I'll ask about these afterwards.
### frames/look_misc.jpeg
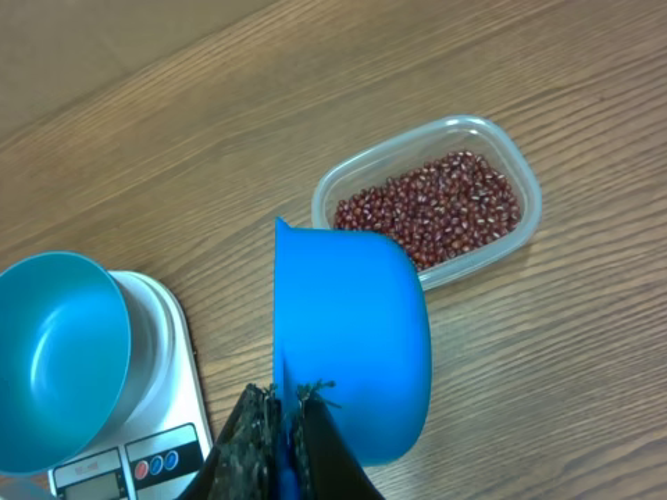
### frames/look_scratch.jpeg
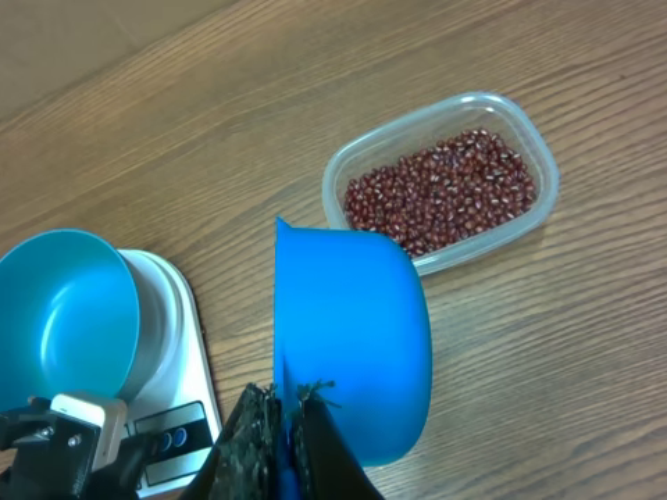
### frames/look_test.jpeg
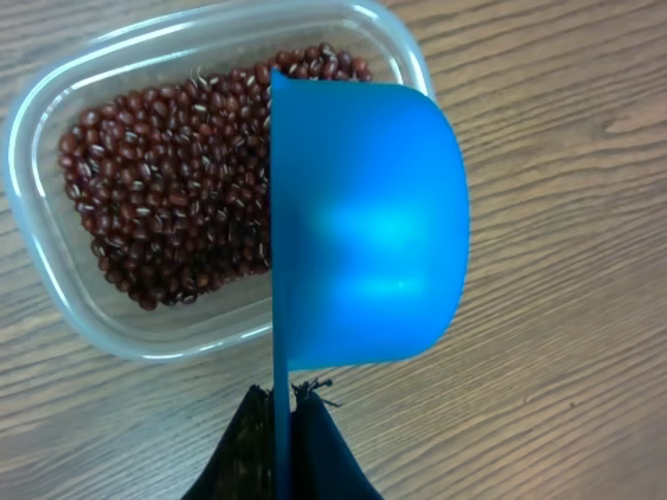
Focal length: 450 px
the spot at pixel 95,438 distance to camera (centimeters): 22.7
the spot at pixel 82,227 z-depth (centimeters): 16.8
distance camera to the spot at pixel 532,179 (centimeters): 29.7
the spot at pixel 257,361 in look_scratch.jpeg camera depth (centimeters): 39.7
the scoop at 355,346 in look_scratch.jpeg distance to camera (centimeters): 9.6
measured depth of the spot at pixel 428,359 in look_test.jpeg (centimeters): 29.1
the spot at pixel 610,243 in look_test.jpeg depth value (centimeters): 32.8
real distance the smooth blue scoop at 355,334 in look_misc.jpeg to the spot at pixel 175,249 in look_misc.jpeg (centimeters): 39.0
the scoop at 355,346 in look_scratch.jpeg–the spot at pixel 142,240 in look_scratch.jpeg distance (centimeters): 41.2
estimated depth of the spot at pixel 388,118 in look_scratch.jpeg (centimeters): 44.1
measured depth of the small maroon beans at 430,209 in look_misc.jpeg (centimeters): 36.6
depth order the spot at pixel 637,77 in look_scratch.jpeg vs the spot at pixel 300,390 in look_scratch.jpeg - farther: spot at pixel 637,77 in look_scratch.jpeg
